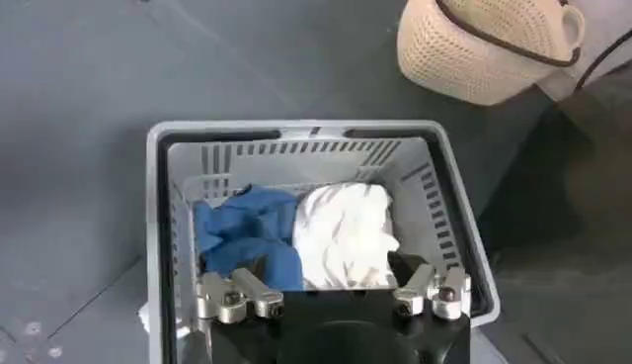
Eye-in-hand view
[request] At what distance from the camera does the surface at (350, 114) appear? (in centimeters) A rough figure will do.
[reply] 71cm
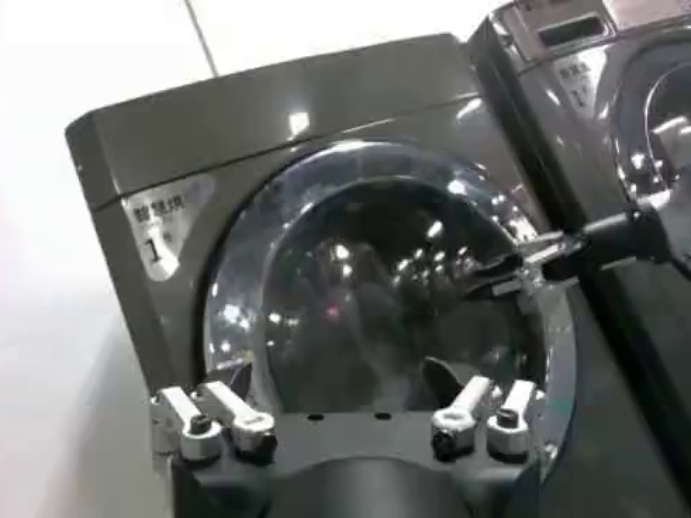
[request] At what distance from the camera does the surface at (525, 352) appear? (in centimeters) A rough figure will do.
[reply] 68cm
